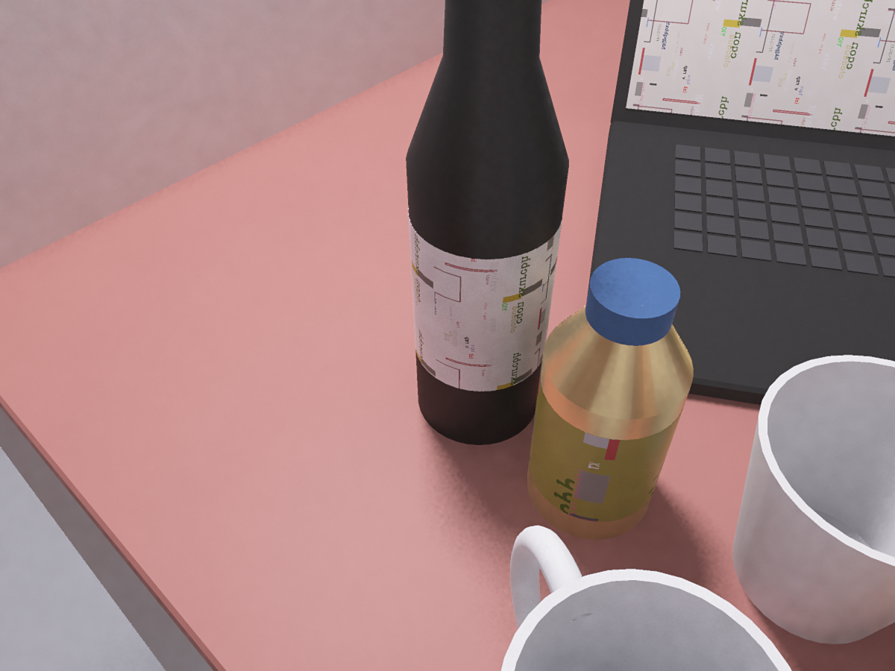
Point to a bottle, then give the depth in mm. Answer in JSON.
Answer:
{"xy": [608, 402], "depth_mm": 262}

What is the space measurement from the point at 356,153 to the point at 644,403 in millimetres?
334

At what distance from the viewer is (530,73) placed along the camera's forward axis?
0.799 ft

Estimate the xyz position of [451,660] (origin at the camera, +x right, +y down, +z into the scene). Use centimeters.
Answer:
(0.2, 12.4, 28.9)

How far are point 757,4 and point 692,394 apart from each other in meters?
0.281

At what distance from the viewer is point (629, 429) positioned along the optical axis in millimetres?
267

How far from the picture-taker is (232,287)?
43.5 cm

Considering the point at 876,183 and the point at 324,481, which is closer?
the point at 324,481

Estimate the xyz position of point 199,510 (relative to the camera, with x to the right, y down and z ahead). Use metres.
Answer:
(-0.109, 0.077, 0.335)

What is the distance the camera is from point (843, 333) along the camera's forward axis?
15.39 inches

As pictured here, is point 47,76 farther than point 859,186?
No

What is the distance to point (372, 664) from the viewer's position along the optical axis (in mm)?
288

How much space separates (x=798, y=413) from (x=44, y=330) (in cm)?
37.5

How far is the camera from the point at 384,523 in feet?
1.082

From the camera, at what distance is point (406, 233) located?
0.468 metres

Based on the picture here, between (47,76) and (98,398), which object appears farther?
(47,76)

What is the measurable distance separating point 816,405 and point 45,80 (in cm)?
41.5

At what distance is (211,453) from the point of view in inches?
13.99
